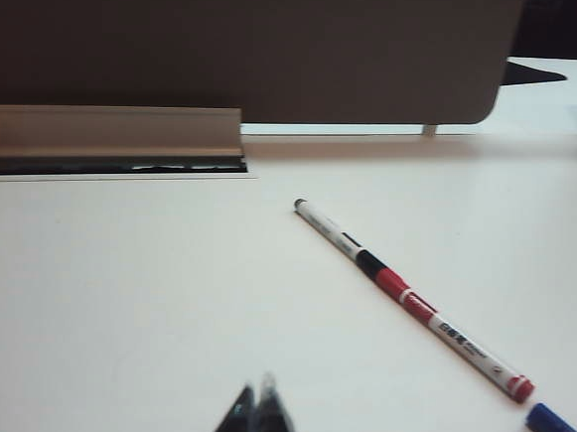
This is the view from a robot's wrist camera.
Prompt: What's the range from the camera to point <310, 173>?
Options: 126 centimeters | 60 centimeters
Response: 60 centimeters

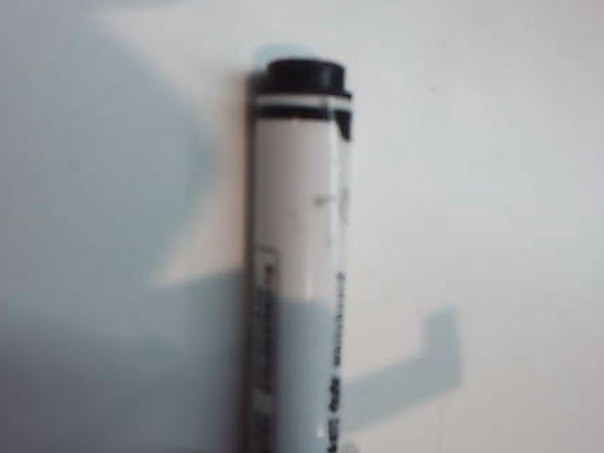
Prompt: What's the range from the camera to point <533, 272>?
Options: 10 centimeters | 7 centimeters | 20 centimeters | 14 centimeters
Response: 14 centimeters

